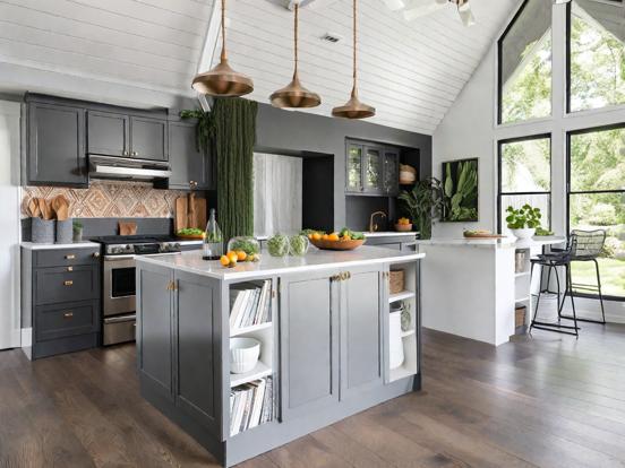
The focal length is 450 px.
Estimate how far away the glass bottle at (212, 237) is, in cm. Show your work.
Opposite edges: (213, 208), (212, 259)
Real size ≈ 32.5 cm
Size in pixels = √((213 − 212)² + (259 − 208)²) = 51 px
Depth = focal length × real size ÷ size in pixels = 450 × 32.5 ÷ 51 = 286.8 cm
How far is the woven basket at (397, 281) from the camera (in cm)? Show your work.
Opposite edges: (396, 269), (397, 293)
Real size ≈ 17.7 cm
Size in pixels = √((397 − 396)² + (293 − 269)²) = 24 px
Depth = focal length × real size ÷ size in pixels = 450 × 17.7 ÷ 24 = 331.9 cm
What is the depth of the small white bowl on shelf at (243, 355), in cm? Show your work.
Opposite edges: (244, 337), (244, 373)
Real size ≈ 19.5 cm
Size in pixels = 373 − 337 = 36 px
Depth = focal length × real size ÷ size in pixels = 450 × 19.5 ÷ 36 = 243.8 cm
